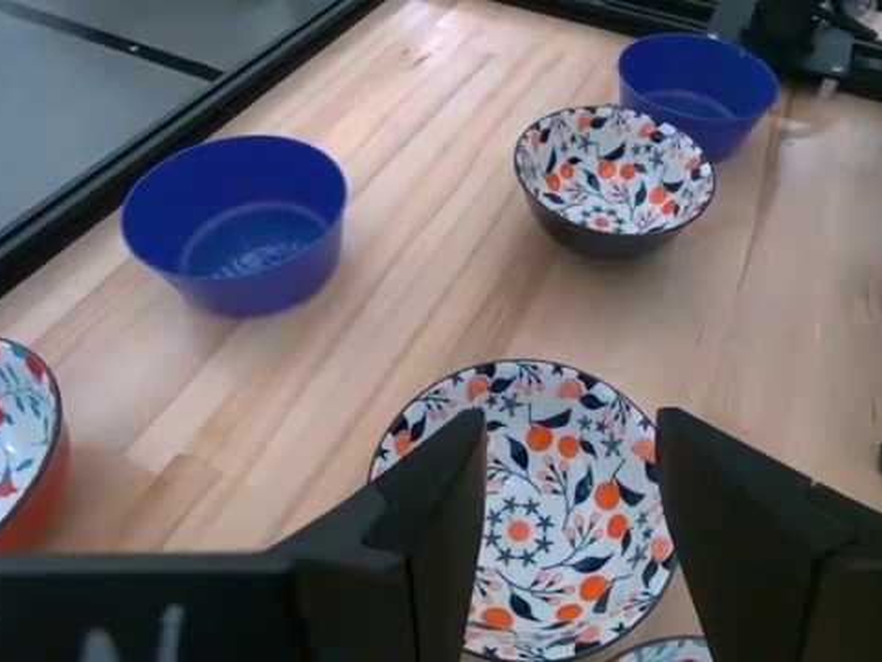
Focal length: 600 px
[request] Along the viewing direction, how far away is the round floral ceramic bowl seen at <576, 567>?
[reply] Approximately 0.25 m
[request] What does the patterned bowl seen at <616, 177> measure across?
[reply] Approximately 0.12 m
[request] i need the depth for the blue bowl seen at <232, 214>
[reply] Approximately 0.38 m
[request] Find the depth of the patterned bowl seen at <616, 177>.
[reply] Approximately 0.40 m
